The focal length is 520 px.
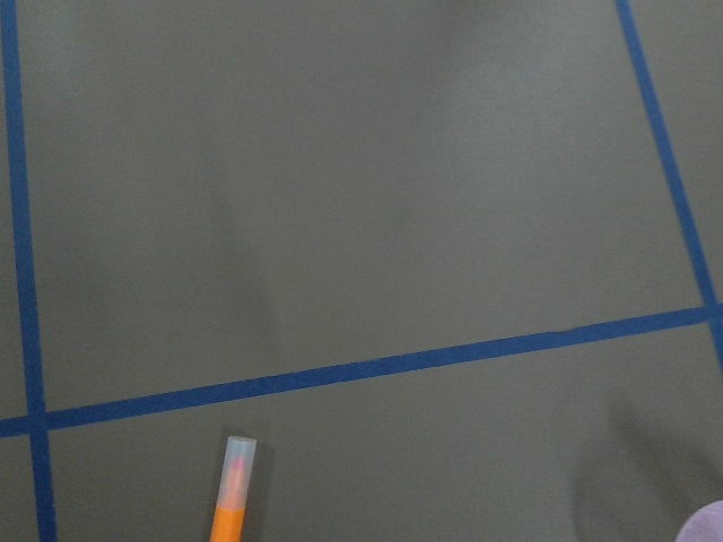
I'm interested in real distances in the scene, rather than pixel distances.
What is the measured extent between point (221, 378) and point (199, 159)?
13.3cm

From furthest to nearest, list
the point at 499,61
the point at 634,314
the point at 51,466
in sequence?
the point at 499,61 > the point at 634,314 > the point at 51,466

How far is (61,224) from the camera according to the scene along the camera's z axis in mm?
311

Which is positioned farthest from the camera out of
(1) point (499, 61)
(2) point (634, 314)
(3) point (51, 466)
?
(1) point (499, 61)

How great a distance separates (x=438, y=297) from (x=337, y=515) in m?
0.137

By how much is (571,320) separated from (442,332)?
0.258 feet

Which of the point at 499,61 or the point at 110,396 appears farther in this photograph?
the point at 499,61

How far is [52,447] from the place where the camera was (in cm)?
29.2

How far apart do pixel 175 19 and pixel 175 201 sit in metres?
0.120

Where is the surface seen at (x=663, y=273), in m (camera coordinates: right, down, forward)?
(0.186, 0.000, 0.323)

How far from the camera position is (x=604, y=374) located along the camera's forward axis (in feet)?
1.024

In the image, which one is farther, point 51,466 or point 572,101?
point 572,101

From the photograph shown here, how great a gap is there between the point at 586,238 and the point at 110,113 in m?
0.304

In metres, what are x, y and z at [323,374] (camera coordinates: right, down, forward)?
(-0.022, 0.059, 0.305)

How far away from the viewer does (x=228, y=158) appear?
0.321 meters

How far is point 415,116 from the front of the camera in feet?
1.085

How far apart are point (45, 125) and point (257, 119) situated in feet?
0.420

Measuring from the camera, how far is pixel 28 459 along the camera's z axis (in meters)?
0.291

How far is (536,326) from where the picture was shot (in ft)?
1.032

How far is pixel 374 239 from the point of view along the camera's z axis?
1.043 ft

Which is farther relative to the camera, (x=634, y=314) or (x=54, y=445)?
(x=634, y=314)

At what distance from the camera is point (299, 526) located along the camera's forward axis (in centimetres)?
29.3

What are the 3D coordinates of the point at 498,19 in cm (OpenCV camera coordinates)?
(9.0, -16.6, 34.3)
